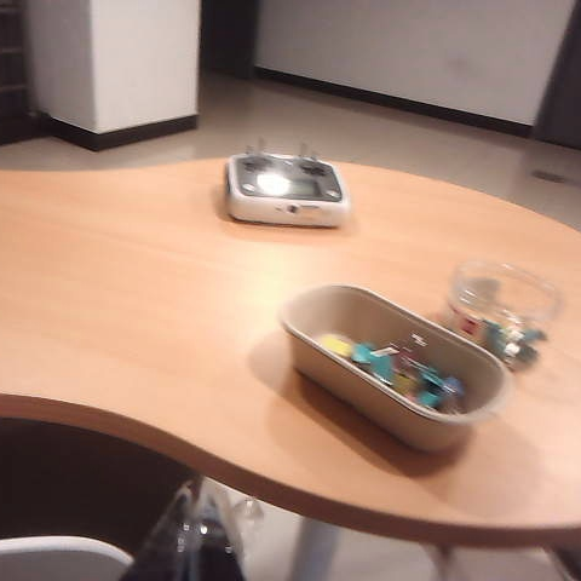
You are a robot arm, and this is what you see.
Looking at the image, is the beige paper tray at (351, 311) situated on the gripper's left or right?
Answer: right
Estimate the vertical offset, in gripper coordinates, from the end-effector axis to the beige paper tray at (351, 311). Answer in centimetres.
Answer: 18.8 cm down
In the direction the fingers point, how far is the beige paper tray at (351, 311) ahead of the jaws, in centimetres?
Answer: 38.2 cm
